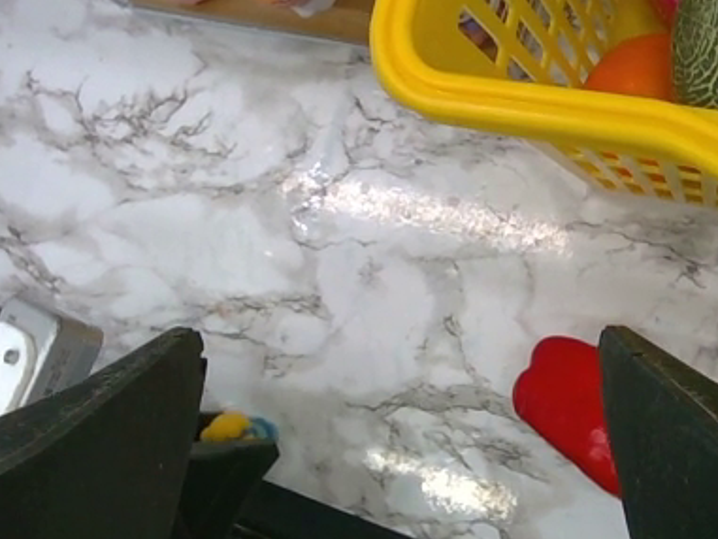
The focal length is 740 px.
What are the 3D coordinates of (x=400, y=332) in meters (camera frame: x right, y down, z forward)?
(0.025, 0.038, 0.444)

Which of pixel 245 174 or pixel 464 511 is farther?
pixel 245 174

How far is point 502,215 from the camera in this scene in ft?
1.403

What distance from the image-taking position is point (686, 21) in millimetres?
266

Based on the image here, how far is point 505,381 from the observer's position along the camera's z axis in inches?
16.41

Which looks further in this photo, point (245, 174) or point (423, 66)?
point (245, 174)

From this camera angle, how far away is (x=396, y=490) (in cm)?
43.5

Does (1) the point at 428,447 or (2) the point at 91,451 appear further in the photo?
(1) the point at 428,447

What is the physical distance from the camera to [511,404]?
1.358 feet

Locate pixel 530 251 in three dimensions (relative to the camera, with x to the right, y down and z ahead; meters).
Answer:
(0.099, -0.010, 0.419)

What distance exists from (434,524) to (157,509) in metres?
0.324

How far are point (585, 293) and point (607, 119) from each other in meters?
0.244

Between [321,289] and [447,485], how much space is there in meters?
0.140

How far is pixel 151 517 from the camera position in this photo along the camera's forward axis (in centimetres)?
12.4

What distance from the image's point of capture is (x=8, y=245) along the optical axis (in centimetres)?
57.0

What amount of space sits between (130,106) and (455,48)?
1.216ft

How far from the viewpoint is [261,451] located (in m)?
0.417

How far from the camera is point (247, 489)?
1.354ft

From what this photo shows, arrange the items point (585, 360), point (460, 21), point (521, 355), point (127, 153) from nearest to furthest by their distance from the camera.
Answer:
point (460, 21) < point (585, 360) < point (521, 355) < point (127, 153)

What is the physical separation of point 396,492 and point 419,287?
12.0 cm

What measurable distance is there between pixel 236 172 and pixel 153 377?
0.387 metres

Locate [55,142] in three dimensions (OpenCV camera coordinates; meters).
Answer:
(-0.223, -0.094, 0.564)

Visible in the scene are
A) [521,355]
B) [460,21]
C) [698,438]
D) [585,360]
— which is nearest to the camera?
[698,438]
